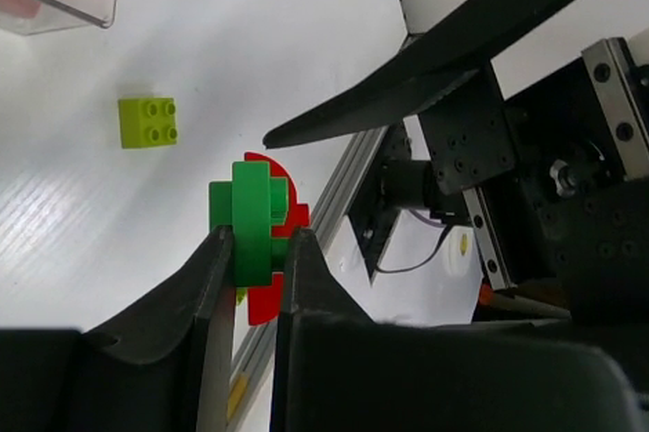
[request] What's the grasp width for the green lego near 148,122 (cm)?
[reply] 3.5 cm.
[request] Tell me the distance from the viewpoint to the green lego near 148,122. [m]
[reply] 0.344 m.
